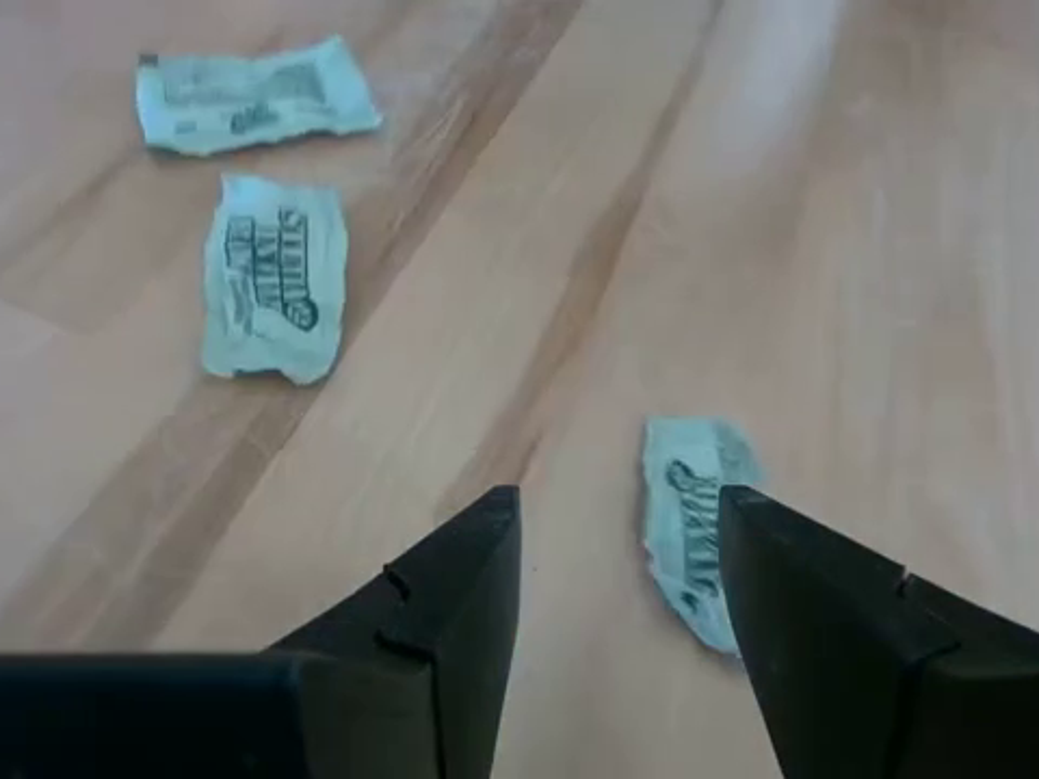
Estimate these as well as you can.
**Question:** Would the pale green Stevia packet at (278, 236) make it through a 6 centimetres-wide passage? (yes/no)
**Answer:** yes

